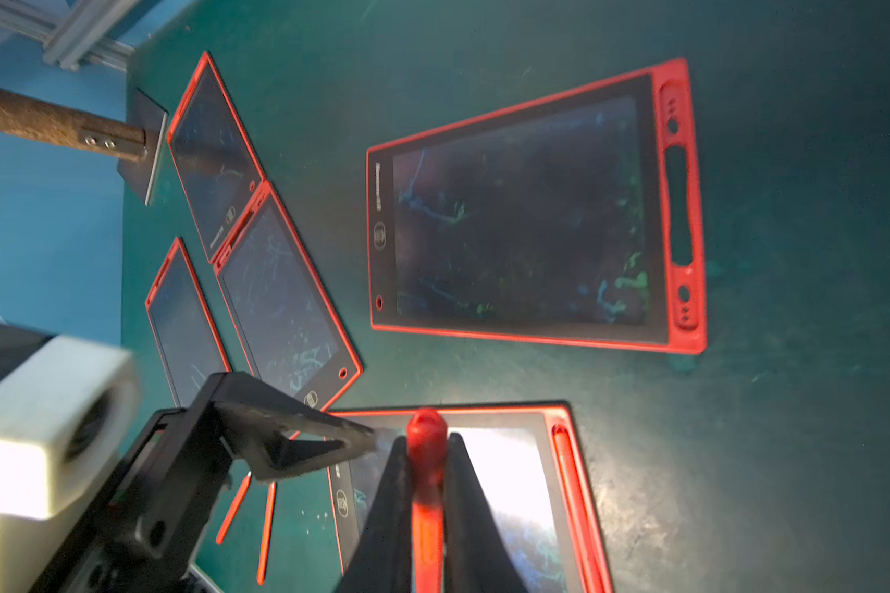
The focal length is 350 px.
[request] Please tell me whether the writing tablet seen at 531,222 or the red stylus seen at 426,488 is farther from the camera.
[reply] the writing tablet
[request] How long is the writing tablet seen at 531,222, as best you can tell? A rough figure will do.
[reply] around 22 cm
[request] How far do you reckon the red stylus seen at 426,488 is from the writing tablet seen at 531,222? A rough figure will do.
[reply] around 17 cm
